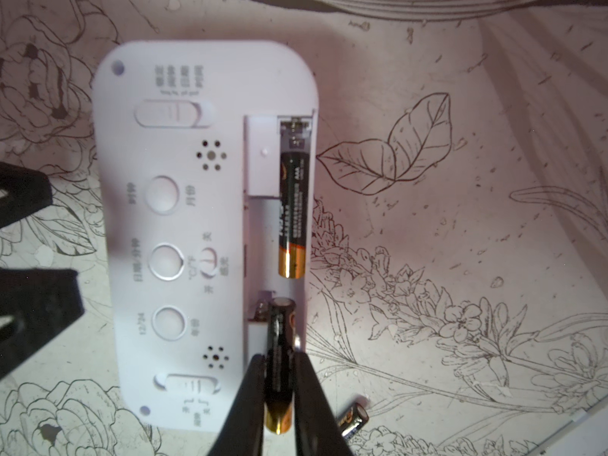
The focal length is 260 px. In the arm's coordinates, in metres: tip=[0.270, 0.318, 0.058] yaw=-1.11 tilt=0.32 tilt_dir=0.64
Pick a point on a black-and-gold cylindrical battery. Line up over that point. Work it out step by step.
Black-and-gold cylindrical battery: at (281, 315)
Going straight down, the gripper lands at: (280, 369)
Error right in the picture ≈ 0.001 m
Error up in the picture ≈ 0.022 m
Picture right, in the arm's axes = (cos(yaw), sin(yaw)) = (cos(-1.11), sin(-1.11)) = (0.445, -0.896)
Picture up, in the arm's axes = (-sin(yaw), cos(yaw)) = (0.896, 0.445)
Move = error right × picture right + error up × picture up = 0.001 × (0.445, -0.896) + 0.022 × (0.896, 0.445) = (0.020, 0.009) m
Goal = tip + move = (0.270, 0.318) + (0.020, 0.009) = (0.290, 0.327) m
Length of the move = √(0.020² + 0.009²) = 0.022 m
Lined up to begin with (within 0.02 m)? 0.022 ≥ 0.02, so no
